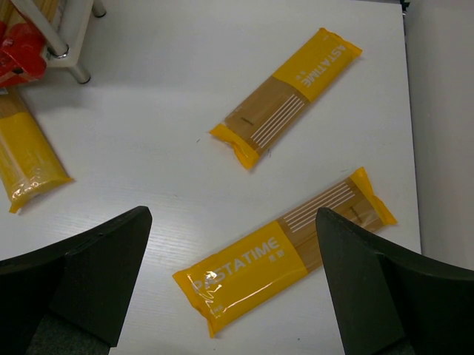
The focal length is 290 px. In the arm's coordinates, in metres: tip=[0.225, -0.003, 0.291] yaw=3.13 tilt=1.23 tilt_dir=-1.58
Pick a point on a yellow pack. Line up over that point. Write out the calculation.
Yellow pack: at (261, 120)
Going straight down, the gripper lands at: (243, 256)
Error right in the picture ≈ 0.027 m
Error up in the picture ≈ 0.210 m
Picture right, in the arm's axes = (cos(yaw), sin(yaw)) = (cos(3.13), sin(3.13)) = (-1.000, 0.012)
Picture up, in the arm's axes = (-sin(yaw), cos(yaw)) = (-0.012, -1.000)
Move = error right × picture right + error up × picture up = 0.027 × (-1.000, 0.012) + 0.210 × (-0.012, -1.000) = (-0.030, -0.210) m
Target = tip + move = (0.225, -0.003) + (-0.030, -0.210) = (0.195, -0.213) m
Distance to move = √((-0.030)² + (-0.210)²) = 0.212 m
Lined up before the move (within 0.02 m)? 0.212 ≥ 0.02, so no
